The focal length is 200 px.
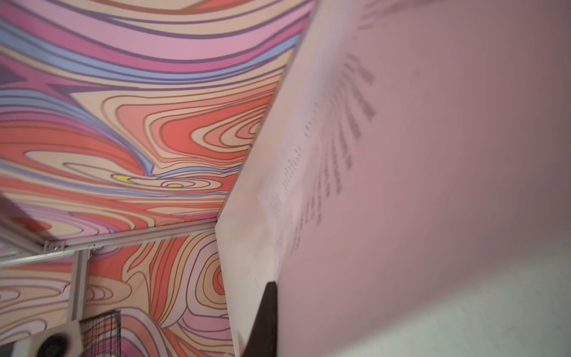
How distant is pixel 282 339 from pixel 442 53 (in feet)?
0.519

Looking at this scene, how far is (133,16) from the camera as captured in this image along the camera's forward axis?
0.674 ft

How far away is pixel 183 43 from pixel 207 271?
653 millimetres

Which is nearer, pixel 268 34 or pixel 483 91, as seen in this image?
pixel 483 91

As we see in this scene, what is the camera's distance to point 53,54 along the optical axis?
0.217 meters

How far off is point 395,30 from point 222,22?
184mm

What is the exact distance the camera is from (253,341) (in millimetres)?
61

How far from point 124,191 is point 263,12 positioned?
457 mm

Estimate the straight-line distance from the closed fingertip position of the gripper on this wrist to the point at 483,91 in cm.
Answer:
14.1

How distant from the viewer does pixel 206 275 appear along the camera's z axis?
0.686 metres

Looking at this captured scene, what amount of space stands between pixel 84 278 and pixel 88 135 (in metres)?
0.458

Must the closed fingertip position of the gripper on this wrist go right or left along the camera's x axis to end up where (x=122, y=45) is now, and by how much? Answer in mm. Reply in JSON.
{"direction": "left", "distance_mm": 171}

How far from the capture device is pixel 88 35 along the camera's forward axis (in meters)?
0.210

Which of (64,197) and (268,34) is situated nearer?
(268,34)

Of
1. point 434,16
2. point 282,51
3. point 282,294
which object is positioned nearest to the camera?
point 282,294

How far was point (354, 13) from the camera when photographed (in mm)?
166

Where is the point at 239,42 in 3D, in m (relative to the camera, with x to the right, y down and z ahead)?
(-0.045, -0.159, 0.251)

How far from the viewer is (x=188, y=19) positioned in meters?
0.219

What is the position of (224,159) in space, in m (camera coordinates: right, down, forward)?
(-0.115, -0.040, 0.453)

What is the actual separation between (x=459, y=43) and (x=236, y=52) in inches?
9.08

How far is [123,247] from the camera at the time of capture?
63.2 cm

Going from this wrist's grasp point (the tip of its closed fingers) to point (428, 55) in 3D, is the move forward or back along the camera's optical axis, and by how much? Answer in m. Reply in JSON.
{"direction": "forward", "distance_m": 0.027}

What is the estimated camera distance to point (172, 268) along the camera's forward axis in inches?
25.86

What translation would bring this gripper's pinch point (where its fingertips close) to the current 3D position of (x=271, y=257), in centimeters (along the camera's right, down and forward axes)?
(-0.6, 7.1, 23.3)

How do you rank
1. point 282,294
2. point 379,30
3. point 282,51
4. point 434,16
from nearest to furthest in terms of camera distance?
point 282,294 < point 434,16 < point 379,30 < point 282,51

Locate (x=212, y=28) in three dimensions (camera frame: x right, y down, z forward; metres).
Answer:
(-0.072, -0.162, 0.232)

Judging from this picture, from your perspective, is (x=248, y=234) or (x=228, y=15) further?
(x=248, y=234)
